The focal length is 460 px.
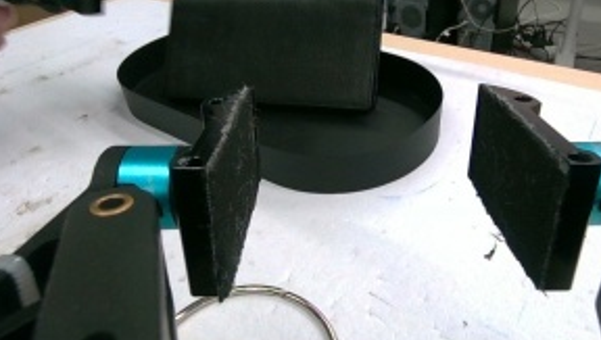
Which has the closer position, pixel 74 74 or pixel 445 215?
pixel 445 215

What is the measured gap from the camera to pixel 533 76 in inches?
15.47

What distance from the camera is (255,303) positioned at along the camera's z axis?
229mm

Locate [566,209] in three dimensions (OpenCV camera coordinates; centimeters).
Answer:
(4.6, 0.7, 7.5)

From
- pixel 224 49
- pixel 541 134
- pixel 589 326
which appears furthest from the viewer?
pixel 224 49

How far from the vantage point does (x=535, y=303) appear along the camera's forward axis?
0.208 metres

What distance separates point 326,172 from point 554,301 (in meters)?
0.137

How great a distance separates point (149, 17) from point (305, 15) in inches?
13.45

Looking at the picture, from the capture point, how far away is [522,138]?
0.087 m

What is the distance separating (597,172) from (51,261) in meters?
0.091

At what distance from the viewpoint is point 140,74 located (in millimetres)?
437

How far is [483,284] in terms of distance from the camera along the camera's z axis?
0.722 feet

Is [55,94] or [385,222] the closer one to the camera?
[385,222]

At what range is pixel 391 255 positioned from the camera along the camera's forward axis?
0.793 ft

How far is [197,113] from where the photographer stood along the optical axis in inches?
15.20

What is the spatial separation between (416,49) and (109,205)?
17.58 inches

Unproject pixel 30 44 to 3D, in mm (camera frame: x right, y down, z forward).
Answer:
(-330, -154, 567)

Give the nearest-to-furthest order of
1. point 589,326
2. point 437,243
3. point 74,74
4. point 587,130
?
point 589,326 < point 437,243 < point 587,130 < point 74,74

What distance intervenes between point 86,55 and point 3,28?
0.620 ft

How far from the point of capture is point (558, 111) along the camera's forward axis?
1.089 ft

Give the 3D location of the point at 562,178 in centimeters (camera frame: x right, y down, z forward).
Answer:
(4.4, 0.1, 7.4)

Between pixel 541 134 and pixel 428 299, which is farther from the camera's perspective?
pixel 428 299

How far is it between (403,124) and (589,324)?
183 mm
